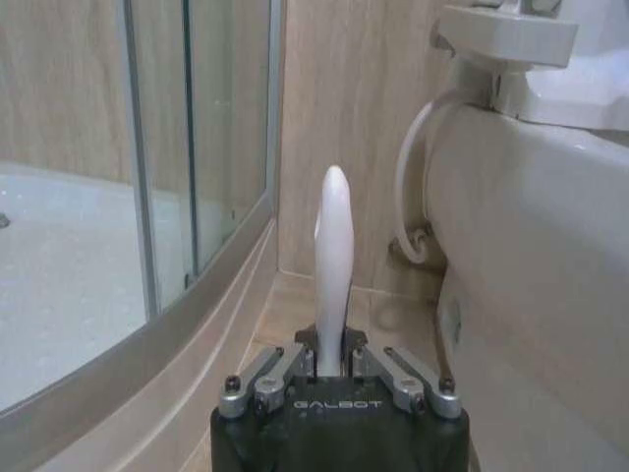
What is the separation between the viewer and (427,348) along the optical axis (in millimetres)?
745

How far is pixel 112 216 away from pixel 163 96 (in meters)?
0.544

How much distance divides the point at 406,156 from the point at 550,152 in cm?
24.3

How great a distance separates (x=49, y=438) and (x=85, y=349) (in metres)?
0.214

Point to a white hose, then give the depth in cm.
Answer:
[400, 189], 54.3 cm

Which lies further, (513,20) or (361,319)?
(361,319)

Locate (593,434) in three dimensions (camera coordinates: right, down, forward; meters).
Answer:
(0.274, 0.144, 0.312)

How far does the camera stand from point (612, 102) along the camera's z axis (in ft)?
1.141

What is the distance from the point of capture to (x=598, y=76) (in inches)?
14.33

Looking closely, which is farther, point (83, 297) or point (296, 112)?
point (296, 112)

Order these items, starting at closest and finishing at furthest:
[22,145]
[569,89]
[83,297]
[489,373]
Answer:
[569,89], [489,373], [83,297], [22,145]

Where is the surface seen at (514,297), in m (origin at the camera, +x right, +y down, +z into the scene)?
(0.240, 0.052, 0.383)

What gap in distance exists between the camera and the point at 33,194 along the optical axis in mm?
863

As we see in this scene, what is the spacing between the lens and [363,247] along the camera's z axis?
862mm

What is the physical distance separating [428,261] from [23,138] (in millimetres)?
1155

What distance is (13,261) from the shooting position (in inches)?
26.40

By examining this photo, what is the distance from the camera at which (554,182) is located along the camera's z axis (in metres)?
0.304

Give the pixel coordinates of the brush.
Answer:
(332, 265)

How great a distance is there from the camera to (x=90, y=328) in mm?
537
